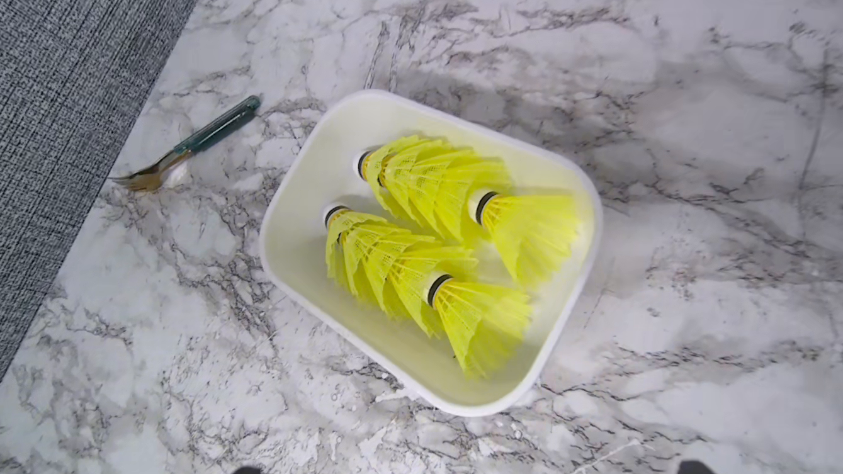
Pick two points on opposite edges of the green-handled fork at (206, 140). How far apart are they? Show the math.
Physical size ~ 18.2 cm
Opposite edges: (128, 189), (255, 111)
Size in the image = sqrt((255 - 128)**2 + (189 - 111)**2) = 149 px
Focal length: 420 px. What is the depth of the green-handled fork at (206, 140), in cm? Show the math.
Distance from the camera = focal length * physical size / size in the image = 420 * 18.2 / 149 = 51.3 cm
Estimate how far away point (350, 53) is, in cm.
45.9
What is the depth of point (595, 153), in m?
0.33
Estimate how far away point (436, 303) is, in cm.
28.9
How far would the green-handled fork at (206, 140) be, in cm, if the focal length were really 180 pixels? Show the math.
Distance from the camera = focal length * physical size / size in the image = 180 * 18.2 / 149 = 22.0 cm
